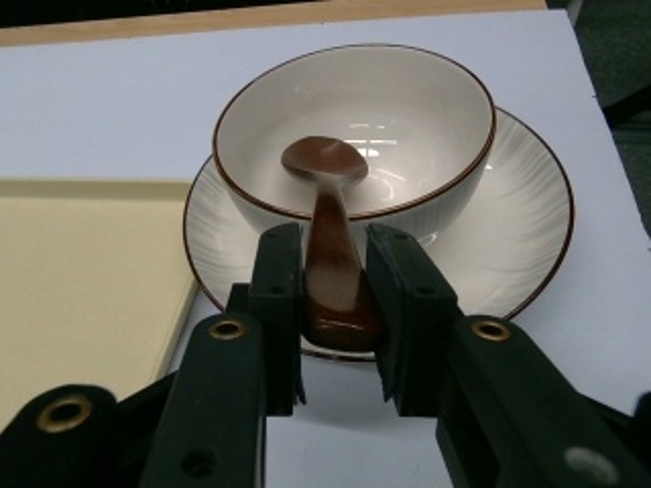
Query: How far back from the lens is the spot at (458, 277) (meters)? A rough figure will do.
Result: Its depth is about 0.21 m.
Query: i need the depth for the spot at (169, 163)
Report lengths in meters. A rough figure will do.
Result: 0.30 m or so.
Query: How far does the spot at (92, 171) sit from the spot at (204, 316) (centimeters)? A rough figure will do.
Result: ~16 cm
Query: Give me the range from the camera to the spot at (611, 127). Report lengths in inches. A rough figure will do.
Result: That's 48 in.
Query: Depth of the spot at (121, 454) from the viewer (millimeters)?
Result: Its depth is about 59 mm.
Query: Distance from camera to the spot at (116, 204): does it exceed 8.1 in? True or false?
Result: True.
